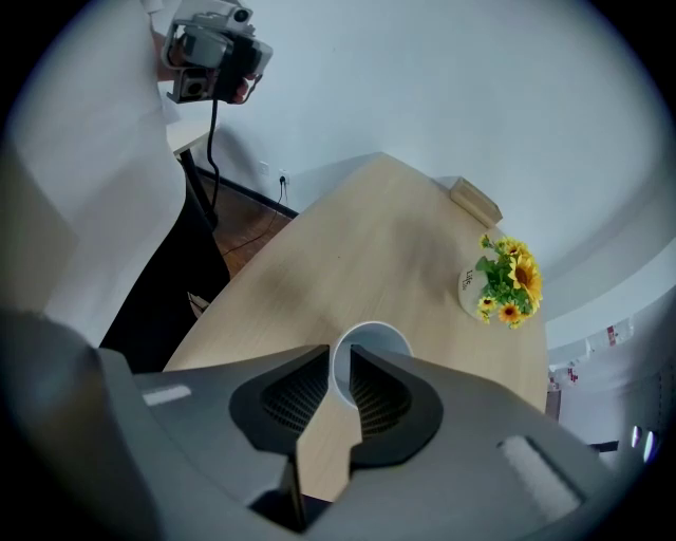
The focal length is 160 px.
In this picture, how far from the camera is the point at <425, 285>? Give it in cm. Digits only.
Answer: 29.9
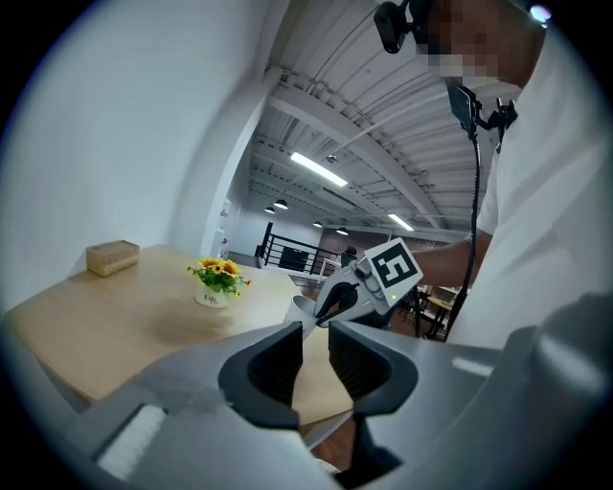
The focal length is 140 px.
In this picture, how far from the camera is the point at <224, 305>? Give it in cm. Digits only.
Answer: 45.2
